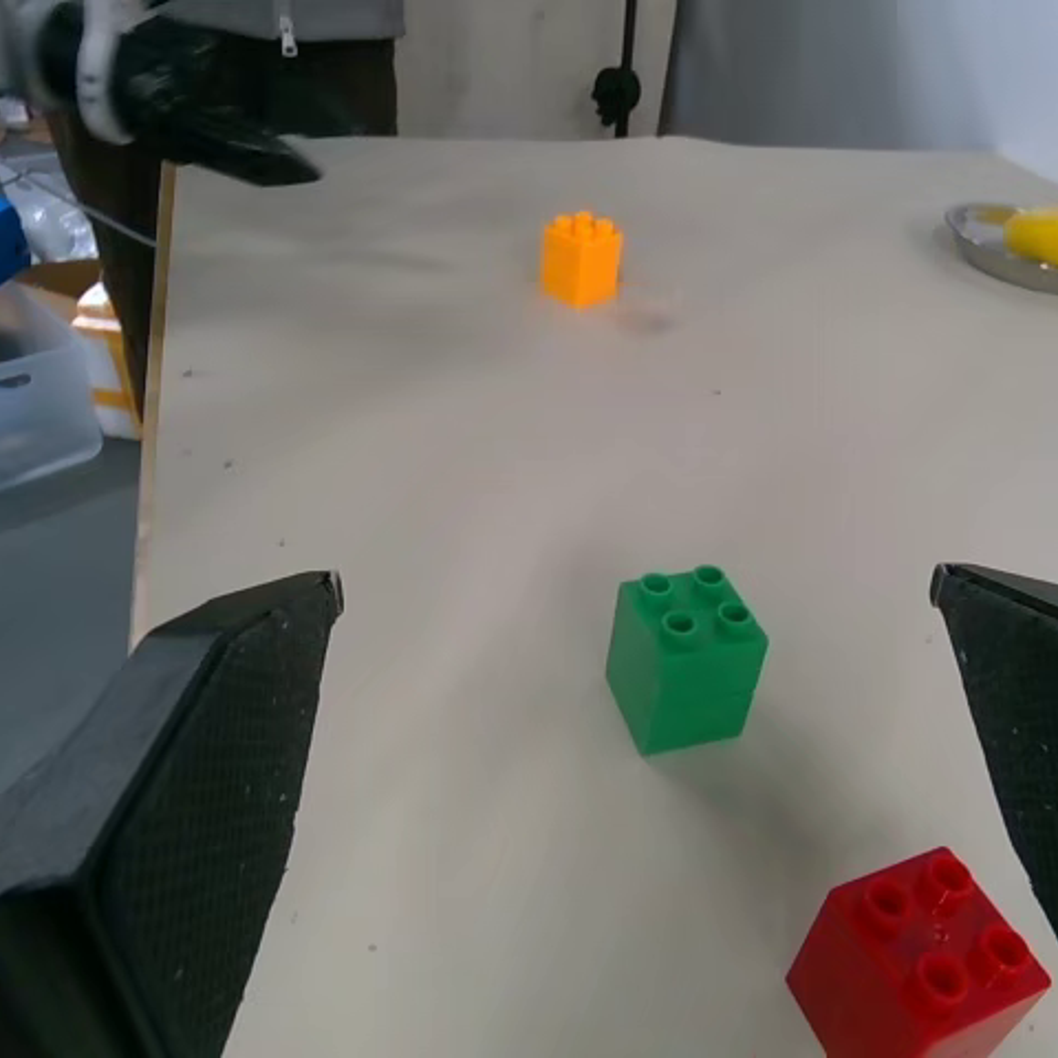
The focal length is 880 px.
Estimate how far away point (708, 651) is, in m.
0.219
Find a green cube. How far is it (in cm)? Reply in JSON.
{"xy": [682, 660], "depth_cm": 21.8}
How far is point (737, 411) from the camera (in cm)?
39.6
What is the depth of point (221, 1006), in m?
0.070
